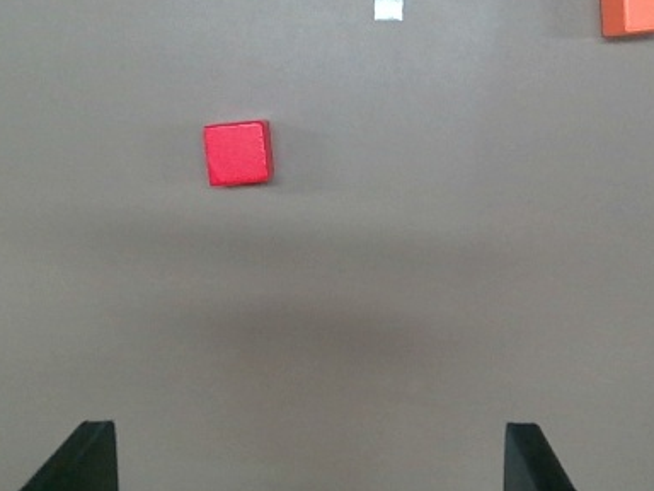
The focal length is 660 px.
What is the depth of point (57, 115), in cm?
57.7
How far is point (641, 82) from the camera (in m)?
0.58
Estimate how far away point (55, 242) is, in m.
0.59
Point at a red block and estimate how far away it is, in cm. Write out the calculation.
Pixel: (237, 147)
Opposite edges: (207, 156), (272, 150)
Size in the image = √((272 - 207)² + (156 - 150)²) = 65 px
True size ≈ 5.2 cm
Depth = focal length × true size / size in the image = 660 × 5.2 / 65 = 52.8 cm
